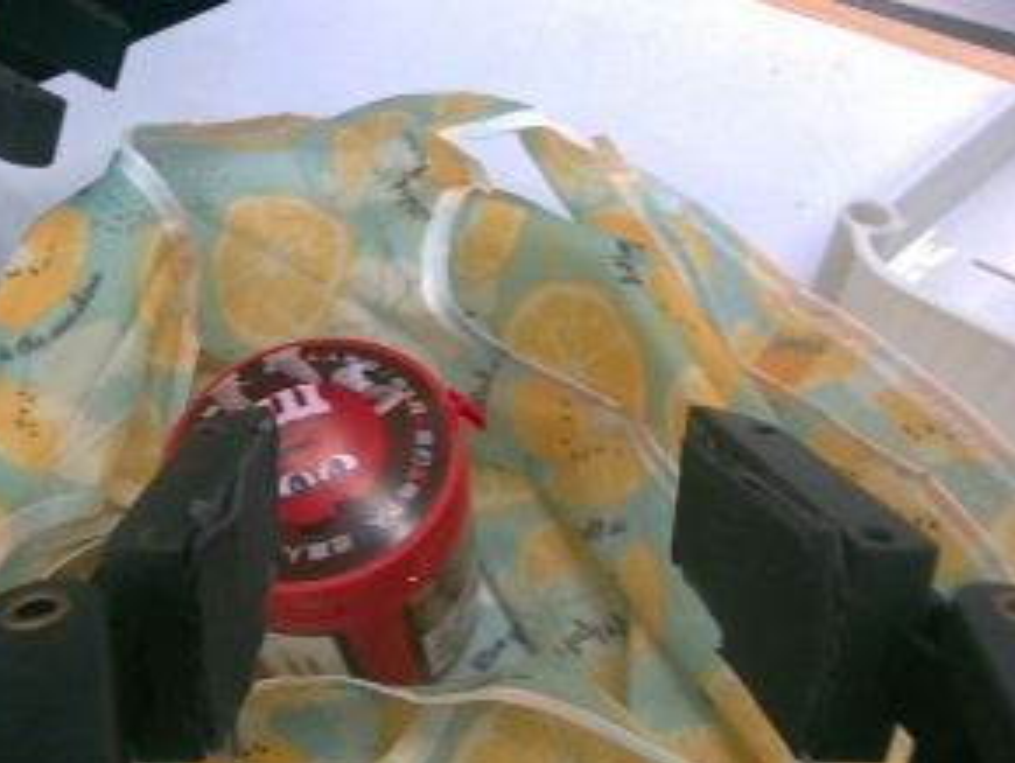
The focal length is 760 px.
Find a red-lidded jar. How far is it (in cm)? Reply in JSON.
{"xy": [372, 614], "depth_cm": 14.9}
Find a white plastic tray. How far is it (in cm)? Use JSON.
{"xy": [995, 267], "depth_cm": 26.3}
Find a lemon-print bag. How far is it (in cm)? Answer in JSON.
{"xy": [264, 232], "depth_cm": 23.0}
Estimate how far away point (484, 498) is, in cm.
21.5
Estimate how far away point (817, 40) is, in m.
0.370
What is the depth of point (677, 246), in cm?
21.4
